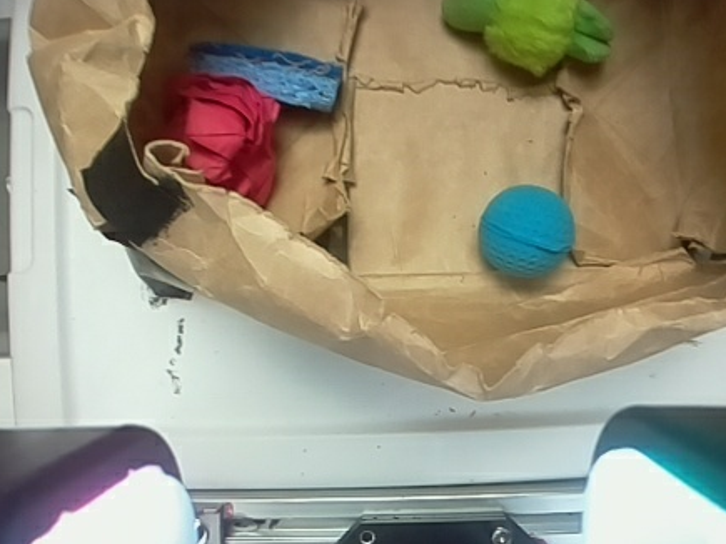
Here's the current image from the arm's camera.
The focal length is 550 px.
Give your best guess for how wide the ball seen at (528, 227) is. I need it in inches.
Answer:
About 1.5 in
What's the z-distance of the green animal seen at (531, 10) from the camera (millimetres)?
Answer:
About 224 mm
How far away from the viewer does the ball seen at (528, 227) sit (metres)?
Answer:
About 0.223 m
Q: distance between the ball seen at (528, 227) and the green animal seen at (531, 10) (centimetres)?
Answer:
About 9.0 cm
